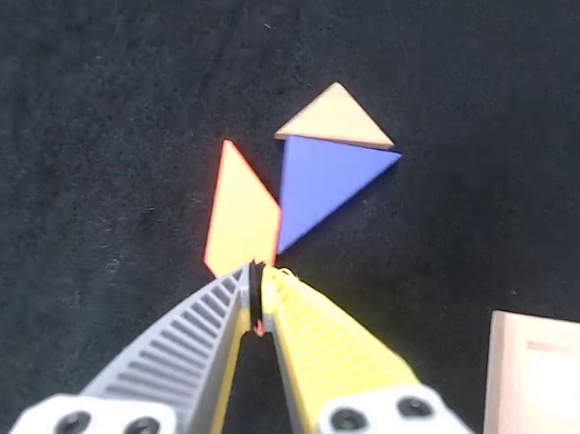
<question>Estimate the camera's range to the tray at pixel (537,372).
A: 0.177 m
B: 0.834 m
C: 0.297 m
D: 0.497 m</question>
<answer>A</answer>
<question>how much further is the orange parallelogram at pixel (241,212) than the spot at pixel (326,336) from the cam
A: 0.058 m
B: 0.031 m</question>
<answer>A</answer>
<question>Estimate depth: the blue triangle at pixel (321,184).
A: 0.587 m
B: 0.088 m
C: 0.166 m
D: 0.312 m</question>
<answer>C</answer>
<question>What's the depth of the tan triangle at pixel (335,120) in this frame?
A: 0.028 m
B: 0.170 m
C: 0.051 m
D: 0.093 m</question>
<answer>B</answer>
